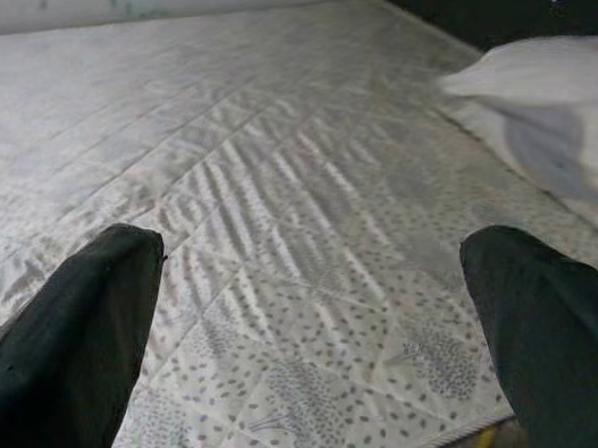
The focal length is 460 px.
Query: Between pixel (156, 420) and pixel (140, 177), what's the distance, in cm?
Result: 41.3 cm
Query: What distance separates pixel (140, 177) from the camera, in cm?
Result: 74.0 cm
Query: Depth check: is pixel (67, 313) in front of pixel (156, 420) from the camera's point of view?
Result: yes
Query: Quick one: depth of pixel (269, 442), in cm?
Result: 43.5 cm
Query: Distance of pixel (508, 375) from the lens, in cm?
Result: 9.2 cm
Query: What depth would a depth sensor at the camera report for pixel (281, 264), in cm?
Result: 60.5 cm
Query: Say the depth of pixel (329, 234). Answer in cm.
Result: 65.2 cm
